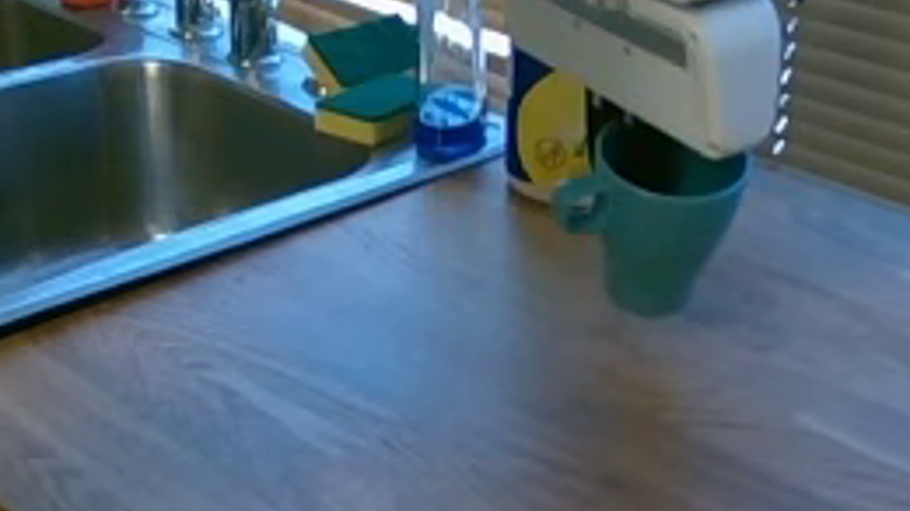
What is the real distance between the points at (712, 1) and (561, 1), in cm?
14.3
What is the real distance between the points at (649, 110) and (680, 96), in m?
0.030
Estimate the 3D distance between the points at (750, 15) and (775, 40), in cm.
1.7
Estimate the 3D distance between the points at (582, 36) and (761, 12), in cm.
12.4
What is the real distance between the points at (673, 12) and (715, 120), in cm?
5.5
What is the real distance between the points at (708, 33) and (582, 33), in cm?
12.0
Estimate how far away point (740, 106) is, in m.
0.657
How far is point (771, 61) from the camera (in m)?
0.656
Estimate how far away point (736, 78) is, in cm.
65.0
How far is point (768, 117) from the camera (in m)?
0.669
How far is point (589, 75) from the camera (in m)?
0.753
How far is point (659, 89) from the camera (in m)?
0.700
